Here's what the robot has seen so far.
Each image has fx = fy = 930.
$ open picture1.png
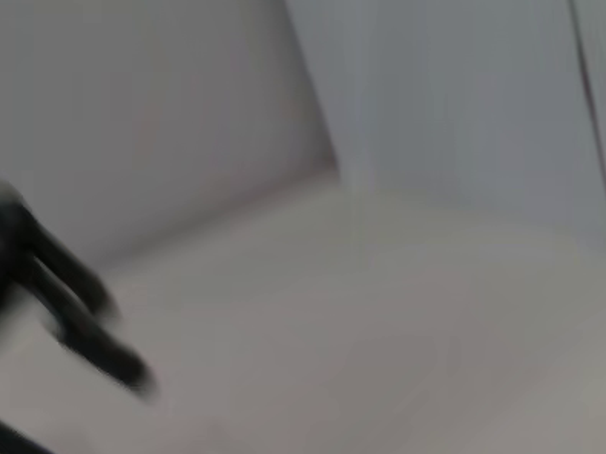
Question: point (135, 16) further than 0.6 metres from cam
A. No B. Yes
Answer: B

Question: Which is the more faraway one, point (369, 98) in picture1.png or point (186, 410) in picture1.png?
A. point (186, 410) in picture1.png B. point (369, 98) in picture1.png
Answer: B

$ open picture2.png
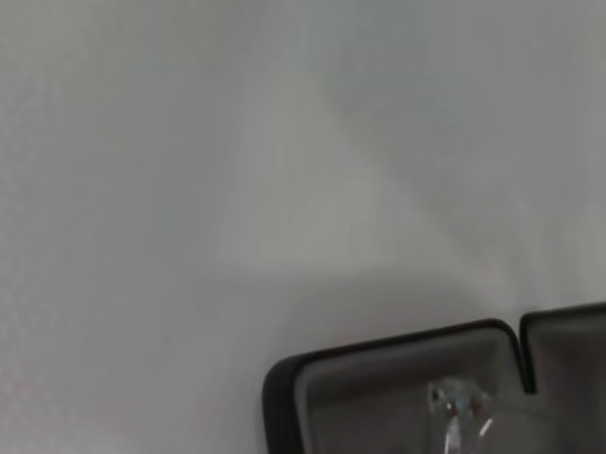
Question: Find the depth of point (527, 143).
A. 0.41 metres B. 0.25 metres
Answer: B

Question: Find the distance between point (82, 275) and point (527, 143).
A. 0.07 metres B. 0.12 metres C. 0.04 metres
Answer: B

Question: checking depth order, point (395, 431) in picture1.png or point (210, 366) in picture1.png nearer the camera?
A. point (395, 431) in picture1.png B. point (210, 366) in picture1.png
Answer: A

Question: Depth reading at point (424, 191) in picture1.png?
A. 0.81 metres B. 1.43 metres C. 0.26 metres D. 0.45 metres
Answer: A

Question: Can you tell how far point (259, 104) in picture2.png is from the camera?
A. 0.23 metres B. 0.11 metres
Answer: A

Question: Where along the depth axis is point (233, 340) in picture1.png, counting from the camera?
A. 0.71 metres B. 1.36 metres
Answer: A

